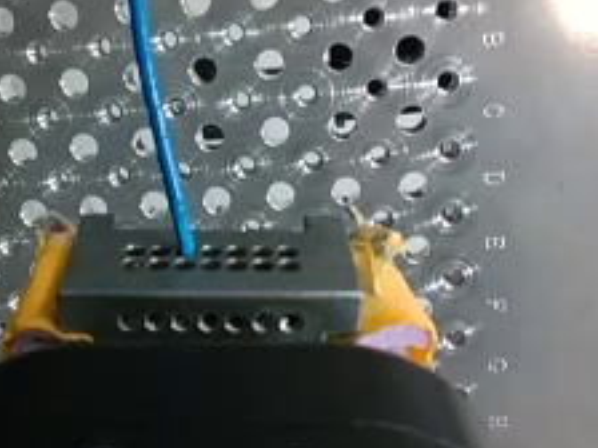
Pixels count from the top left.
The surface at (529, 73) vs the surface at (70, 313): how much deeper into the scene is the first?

about 150 mm

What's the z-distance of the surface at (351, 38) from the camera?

about 256 mm

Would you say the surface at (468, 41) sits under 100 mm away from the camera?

no

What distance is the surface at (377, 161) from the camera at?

about 267 mm

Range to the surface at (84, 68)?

about 247 mm

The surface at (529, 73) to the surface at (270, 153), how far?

about 84 mm

